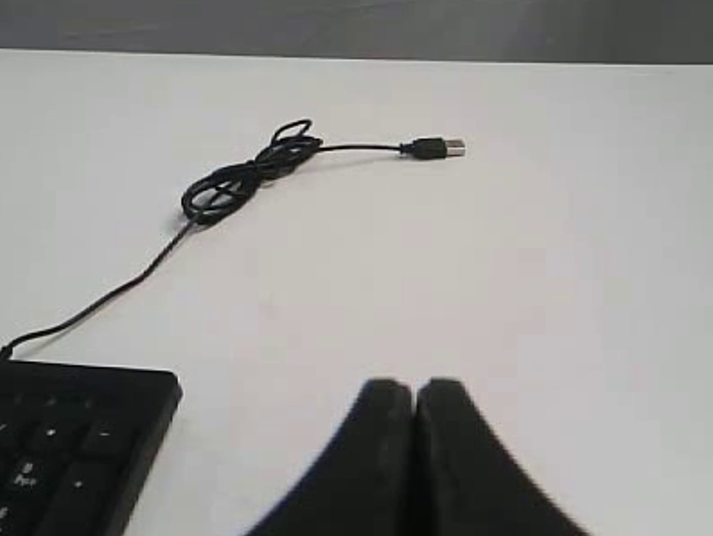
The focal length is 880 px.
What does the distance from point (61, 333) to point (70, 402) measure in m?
0.079

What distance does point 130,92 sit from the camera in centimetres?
60.2

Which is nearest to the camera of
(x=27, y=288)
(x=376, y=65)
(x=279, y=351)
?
(x=279, y=351)

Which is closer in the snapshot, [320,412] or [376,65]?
[320,412]

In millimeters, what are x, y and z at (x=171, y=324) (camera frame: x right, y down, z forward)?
(-82, 25, 399)

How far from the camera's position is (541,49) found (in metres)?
1.032

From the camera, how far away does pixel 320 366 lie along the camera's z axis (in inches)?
14.64

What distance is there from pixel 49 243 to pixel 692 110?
1.261ft

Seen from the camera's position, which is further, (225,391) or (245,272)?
(245,272)

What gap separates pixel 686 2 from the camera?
0.981 meters

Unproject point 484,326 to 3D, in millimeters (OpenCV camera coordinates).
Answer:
(56, 26, 388)

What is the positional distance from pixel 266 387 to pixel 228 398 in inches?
0.61

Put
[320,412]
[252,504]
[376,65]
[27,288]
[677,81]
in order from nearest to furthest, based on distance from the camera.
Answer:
[252,504] < [320,412] < [27,288] < [677,81] < [376,65]

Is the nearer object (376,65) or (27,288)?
(27,288)

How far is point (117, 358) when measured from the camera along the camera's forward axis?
1.251ft

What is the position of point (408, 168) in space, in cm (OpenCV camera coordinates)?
(3.0, -5.7, 50.2)

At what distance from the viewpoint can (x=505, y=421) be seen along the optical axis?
342 millimetres

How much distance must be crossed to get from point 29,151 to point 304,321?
24.1cm

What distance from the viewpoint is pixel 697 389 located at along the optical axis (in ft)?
1.148

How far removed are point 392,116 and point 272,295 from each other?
19.2 centimetres

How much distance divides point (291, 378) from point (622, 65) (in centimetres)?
36.8

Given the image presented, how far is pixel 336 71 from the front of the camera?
2.030 ft

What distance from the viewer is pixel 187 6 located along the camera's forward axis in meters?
1.064
